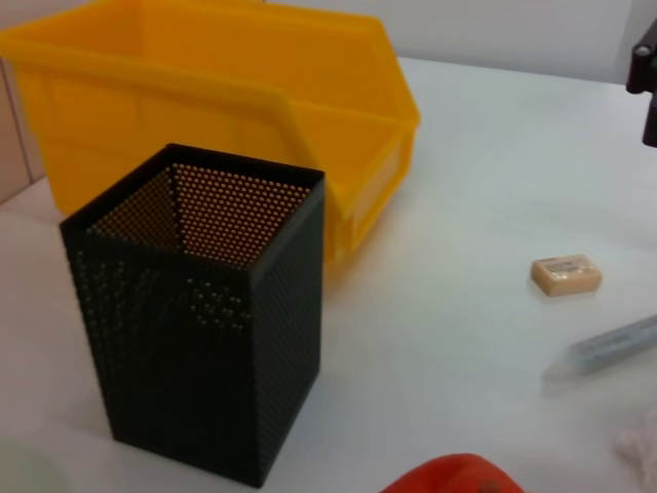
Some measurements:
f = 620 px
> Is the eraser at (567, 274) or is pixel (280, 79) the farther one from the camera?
pixel (280, 79)
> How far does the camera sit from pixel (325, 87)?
423 millimetres
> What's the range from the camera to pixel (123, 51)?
443 millimetres
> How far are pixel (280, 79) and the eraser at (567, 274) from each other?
226 millimetres
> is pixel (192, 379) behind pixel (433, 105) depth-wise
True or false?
false
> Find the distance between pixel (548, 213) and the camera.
440 millimetres
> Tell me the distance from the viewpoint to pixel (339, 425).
280 millimetres
